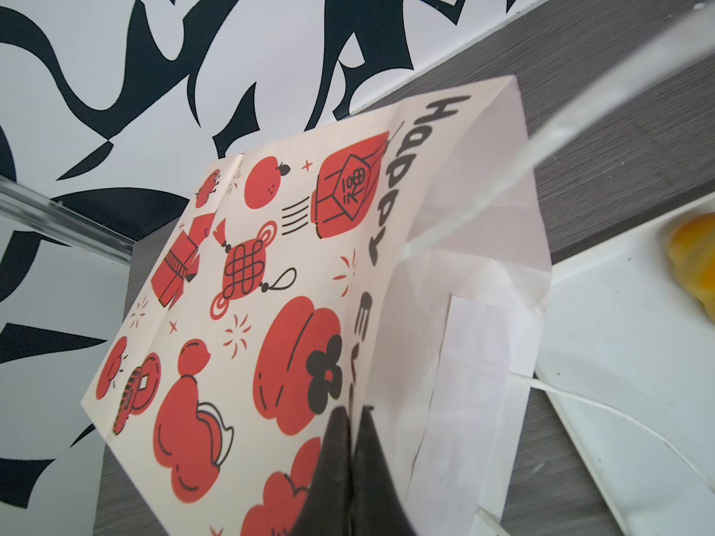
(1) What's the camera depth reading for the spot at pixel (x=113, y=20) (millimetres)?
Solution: 278
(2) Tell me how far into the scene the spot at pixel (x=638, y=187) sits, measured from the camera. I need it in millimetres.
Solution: 234
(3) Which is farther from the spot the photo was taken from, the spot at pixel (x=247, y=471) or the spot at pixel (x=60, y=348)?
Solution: spot at pixel (x=60, y=348)
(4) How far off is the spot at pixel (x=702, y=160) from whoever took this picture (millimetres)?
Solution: 224
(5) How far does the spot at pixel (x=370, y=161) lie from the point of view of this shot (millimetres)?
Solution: 144
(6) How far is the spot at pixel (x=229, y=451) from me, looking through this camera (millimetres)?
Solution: 132
